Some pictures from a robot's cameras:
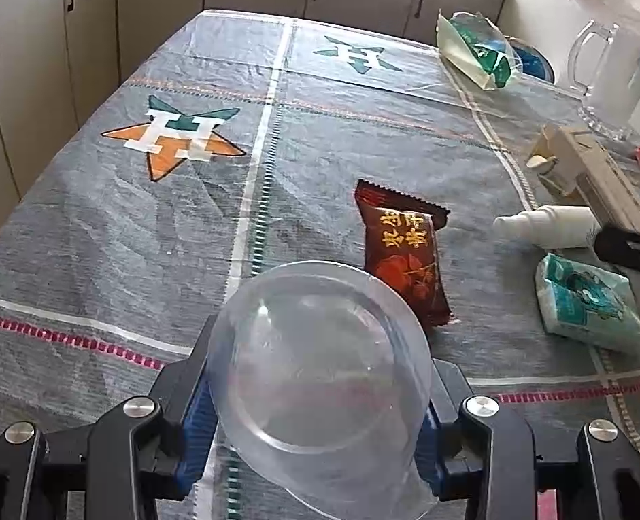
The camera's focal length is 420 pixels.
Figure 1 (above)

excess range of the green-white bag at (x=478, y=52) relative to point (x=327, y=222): 0.226 m
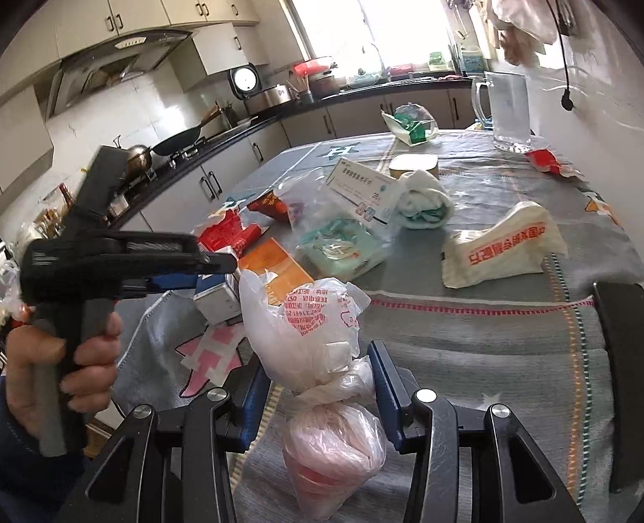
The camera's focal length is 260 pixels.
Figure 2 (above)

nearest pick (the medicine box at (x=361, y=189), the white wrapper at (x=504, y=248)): the white wrapper
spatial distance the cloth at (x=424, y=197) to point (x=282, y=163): 0.452 m
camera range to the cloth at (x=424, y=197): 0.213 m
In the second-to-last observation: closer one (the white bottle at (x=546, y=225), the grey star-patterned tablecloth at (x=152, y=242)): the grey star-patterned tablecloth
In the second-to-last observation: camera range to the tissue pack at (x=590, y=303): 0.202 m
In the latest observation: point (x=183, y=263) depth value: 0.143 m
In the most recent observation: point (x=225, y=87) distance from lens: 1.700 m
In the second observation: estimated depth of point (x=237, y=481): 0.104 m
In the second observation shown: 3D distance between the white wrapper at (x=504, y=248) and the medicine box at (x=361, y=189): 0.143 m
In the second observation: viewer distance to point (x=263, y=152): 1.469 m
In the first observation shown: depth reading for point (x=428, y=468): 0.077 m
